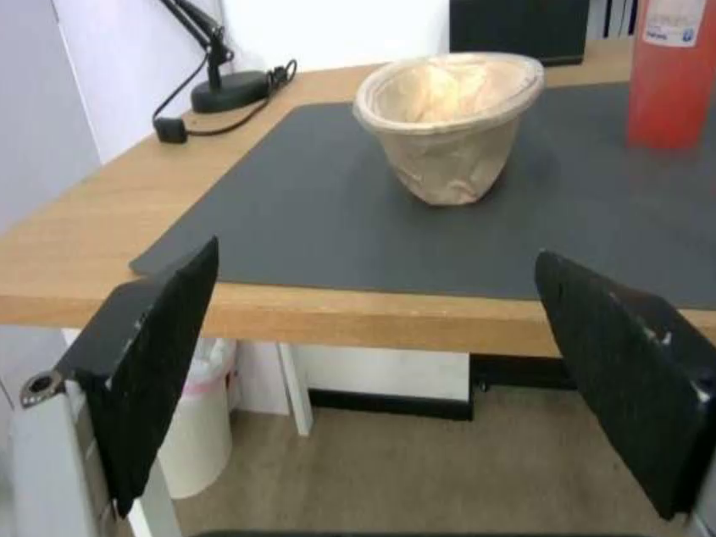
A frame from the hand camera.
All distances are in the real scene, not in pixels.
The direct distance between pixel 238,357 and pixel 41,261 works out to 0.849m.
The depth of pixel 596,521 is 0.925m.
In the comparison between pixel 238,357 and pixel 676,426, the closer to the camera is pixel 676,426.
